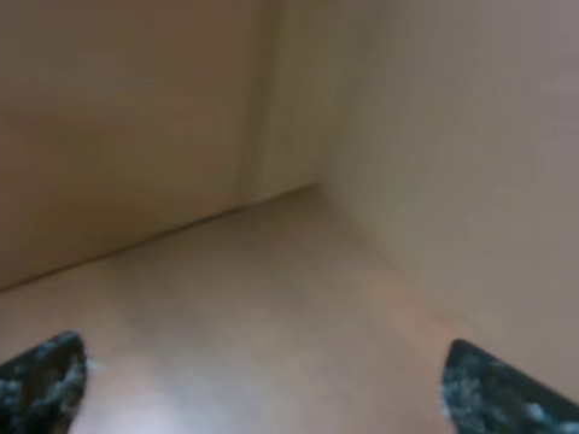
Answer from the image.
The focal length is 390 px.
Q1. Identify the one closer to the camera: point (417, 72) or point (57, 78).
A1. Point (57, 78) is nearer the lens.

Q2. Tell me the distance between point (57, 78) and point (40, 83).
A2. Around 1.1 cm.

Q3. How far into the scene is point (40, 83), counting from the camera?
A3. It's roughly 24.9 cm from the lens.

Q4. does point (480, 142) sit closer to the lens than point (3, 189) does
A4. No

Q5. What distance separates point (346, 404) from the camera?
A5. Maybe 33.4 cm.

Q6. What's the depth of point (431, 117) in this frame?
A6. Its depth is about 36.5 cm.

